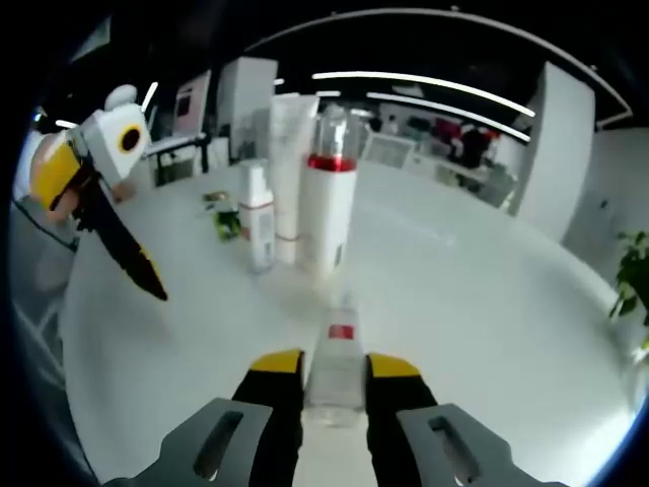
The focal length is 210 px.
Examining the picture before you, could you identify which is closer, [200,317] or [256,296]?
[200,317]

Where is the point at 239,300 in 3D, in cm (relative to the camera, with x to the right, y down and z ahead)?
(-9.7, 4.6, 19.5)

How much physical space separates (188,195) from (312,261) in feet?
1.38

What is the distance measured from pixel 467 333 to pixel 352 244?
19.6cm

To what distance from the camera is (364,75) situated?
3.22 m

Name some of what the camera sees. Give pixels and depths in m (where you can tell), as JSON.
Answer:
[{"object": "small clear bottle", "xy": [336, 355]}, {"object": "white tube", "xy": [292, 162], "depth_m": 0.193}, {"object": "shorter white bottle", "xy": [258, 218], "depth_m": 0.193}]

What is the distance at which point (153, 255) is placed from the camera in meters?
0.23

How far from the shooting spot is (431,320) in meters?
0.20

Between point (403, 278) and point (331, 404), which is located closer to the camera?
point (331, 404)

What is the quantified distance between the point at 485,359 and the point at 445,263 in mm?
168

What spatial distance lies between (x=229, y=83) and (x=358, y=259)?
4.67m

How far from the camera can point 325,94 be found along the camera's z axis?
3.66 meters

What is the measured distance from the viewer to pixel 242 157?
362.3cm

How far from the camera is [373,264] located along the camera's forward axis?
27.4 cm

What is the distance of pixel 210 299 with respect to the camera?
0.19m

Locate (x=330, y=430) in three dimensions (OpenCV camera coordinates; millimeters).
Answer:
(-5, 118, 108)

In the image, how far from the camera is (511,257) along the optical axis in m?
0.35

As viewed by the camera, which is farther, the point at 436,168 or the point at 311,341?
the point at 436,168
